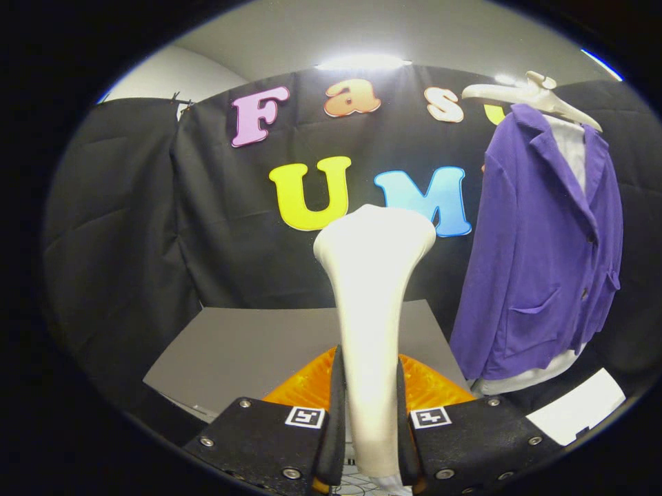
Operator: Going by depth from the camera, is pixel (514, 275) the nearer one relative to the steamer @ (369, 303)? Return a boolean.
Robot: False
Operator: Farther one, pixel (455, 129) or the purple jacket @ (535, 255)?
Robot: Pixel (455, 129)
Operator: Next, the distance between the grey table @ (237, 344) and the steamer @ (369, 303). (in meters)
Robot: 0.345m
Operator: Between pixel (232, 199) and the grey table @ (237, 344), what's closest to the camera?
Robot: The grey table @ (237, 344)
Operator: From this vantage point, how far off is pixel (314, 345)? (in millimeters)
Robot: 338mm
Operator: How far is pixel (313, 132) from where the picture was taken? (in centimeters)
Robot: 77.4cm
